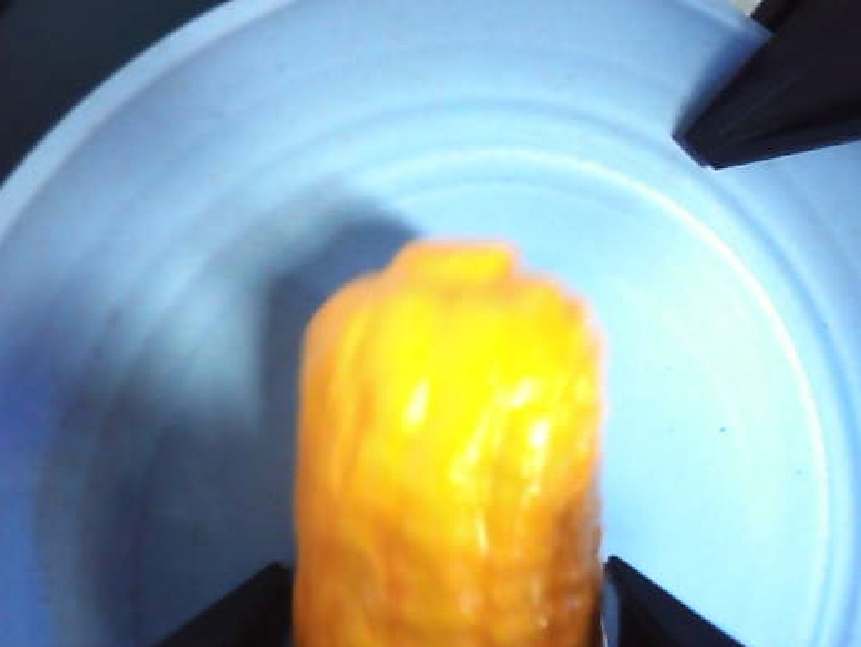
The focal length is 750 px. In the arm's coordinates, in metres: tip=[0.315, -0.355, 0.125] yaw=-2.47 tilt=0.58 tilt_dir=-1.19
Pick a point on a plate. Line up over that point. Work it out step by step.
Plate: pixel (768, 418)
Going straight down, the gripper lands at: (454, 581)
Offset right in the picture ≈ 0.080 m
Offset up in the picture ≈ 0.035 m
Picture right, in the arm's axes = (cos(yaw), sin(yaw)) = (cos(-2.47), sin(-2.47)) = (-0.783, -0.622)
Picture up, in the arm's axes = (-sin(yaw), cos(yaw)) = (0.622, -0.783)
Move = offset right × picture right + offset up × picture up = 0.080 × (-0.783, -0.622) + 0.035 × (0.622, -0.783) = (-0.041, -0.077) m
Target = tip + move = (0.315, -0.355) + (-0.041, -0.077) = (0.274, -0.432) m
Distance to move = √((-0.041)² + (-0.077)²) = 0.087 m
Lined up before the move (within 0.02 m)? 0.087 ≥ 0.02, so no
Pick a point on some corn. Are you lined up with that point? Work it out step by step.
Corn: pixel (444, 551)
Going straight down, the gripper lands at: (454, 581)
Offset right in the picture ≈ -0.006 m
Offset up in the picture ≈ 0.005 m
Picture right, in the arm's axes = (cos(yaw), sin(yaw)) = (cos(-2.47), sin(-2.47)) = (-0.783, -0.622)
Picture up, in the arm's axes = (-sin(yaw), cos(yaw)) = (0.622, -0.783)
Move = offset right × picture right + offset up × picture up = -0.006 × (-0.783, -0.622) + 0.005 × (0.622, -0.783) = (0.008, 0.000) m
Target = tip + move = (0.315, -0.355) + (0.008, 0.000) = (0.323, -0.355) m
Distance to move = √(0.008² + 0.000²) = 0.008 m
Lined up (within 0.02 m)? 0.008 < 0.02, so yes
